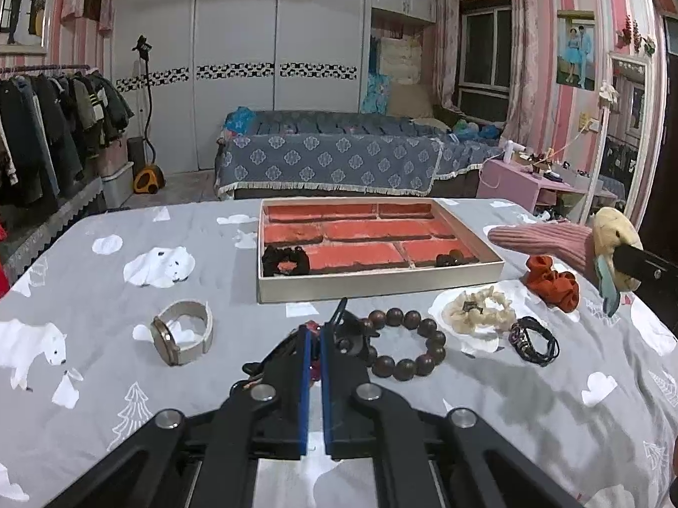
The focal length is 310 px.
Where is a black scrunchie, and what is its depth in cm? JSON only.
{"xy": [272, 256], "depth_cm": 39.3}
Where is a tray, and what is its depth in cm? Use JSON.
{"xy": [382, 281], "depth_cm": 35.0}
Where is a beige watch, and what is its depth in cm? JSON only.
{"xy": [175, 355], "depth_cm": 24.8}
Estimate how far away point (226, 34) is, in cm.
267.0
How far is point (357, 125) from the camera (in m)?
2.909
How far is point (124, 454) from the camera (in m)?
0.047
